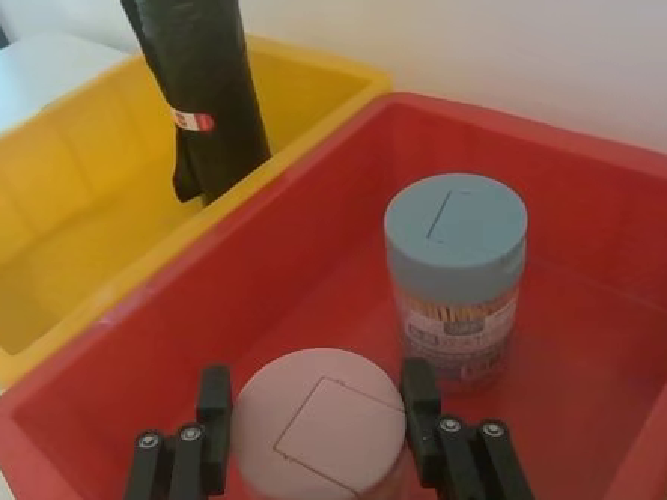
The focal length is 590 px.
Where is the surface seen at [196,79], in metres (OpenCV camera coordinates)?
(-0.066, -0.081, 0.281)

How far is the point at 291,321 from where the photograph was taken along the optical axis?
0.29 metres

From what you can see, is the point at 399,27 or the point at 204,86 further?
the point at 399,27

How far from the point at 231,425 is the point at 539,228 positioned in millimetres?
181

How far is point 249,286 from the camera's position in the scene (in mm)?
262

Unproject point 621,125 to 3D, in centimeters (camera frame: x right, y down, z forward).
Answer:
(13.4, -5.8, 28.7)

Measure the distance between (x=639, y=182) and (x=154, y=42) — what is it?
0.21 metres

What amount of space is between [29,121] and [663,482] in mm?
346

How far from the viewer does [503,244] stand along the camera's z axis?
0.645ft

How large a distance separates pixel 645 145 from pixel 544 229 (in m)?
0.06

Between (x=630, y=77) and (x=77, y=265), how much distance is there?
1.002ft

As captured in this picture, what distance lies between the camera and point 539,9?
0.28 meters

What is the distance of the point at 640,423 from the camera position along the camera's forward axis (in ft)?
0.76

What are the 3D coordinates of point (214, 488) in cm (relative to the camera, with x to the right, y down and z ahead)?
(-2.9, 5.8, 14.1)

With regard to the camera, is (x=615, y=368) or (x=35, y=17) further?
(x=35, y=17)

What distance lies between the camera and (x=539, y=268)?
0.29m

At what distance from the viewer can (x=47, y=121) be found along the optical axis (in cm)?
34.4

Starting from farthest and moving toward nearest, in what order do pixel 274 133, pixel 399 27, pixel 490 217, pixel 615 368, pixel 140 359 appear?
pixel 274 133 > pixel 399 27 > pixel 615 368 > pixel 140 359 > pixel 490 217

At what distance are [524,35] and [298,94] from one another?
0.424ft

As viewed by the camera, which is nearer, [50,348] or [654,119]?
[50,348]

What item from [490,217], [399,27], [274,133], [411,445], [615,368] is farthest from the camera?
[274,133]

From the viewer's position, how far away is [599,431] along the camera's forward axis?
0.23 metres

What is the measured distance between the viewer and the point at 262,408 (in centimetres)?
16.2
